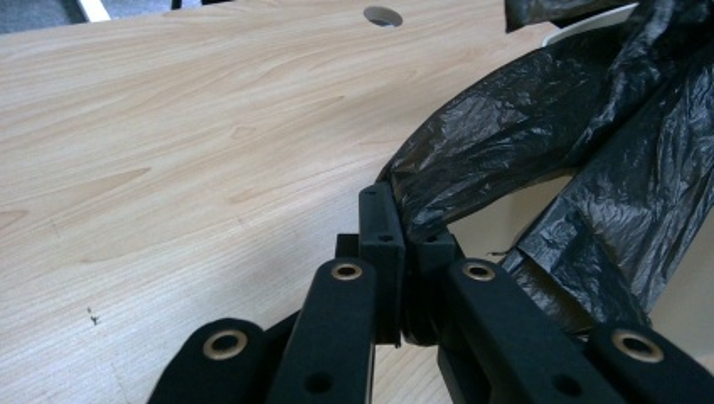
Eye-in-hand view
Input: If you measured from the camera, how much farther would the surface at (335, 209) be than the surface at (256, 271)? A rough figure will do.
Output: 4 cm
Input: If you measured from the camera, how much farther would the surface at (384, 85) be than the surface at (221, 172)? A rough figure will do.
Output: 10 cm
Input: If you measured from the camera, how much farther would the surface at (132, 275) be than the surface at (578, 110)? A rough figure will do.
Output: 10 cm
